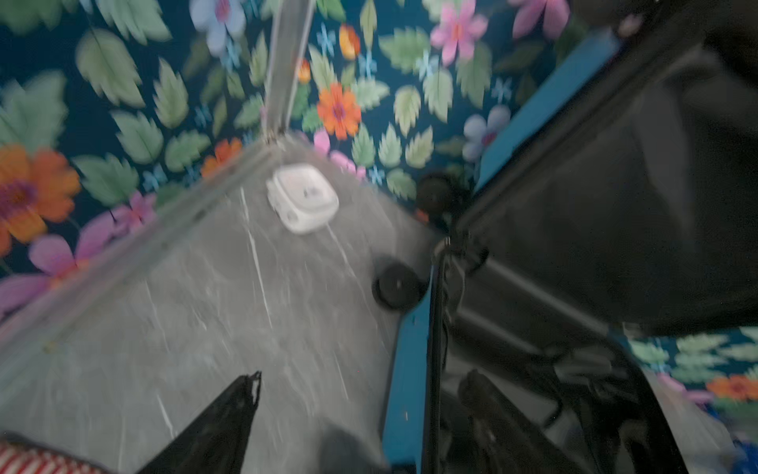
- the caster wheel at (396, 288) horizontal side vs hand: right
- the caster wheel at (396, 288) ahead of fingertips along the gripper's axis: 24.2 centimetres
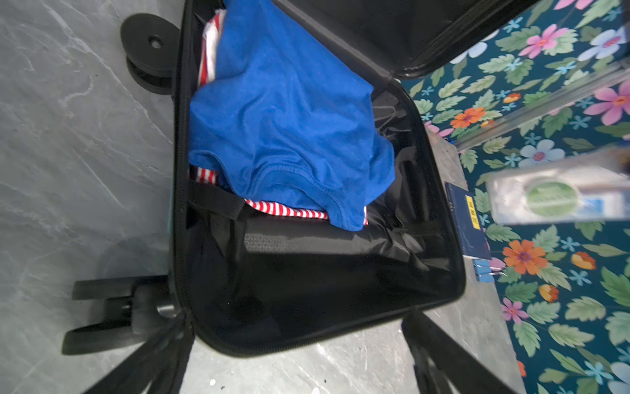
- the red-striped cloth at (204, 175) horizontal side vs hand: left
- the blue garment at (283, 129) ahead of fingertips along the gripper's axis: 19.2 centimetres
